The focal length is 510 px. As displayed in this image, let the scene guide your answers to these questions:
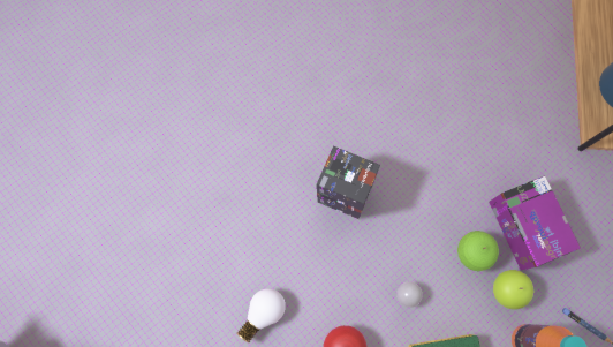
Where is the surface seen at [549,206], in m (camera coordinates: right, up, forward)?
(0.380, -0.052, 0.754)

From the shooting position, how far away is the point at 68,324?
2.643 ft

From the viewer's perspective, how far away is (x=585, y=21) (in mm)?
899

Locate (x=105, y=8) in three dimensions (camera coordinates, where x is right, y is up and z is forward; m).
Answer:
(-0.351, 0.290, 0.949)

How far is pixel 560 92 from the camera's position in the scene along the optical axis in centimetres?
87.6

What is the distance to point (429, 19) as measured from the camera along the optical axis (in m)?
0.923

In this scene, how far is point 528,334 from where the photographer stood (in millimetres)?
709

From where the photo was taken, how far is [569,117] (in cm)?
86.3

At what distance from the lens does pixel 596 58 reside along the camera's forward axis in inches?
34.59

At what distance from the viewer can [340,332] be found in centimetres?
73.4

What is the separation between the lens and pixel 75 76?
0.915 m
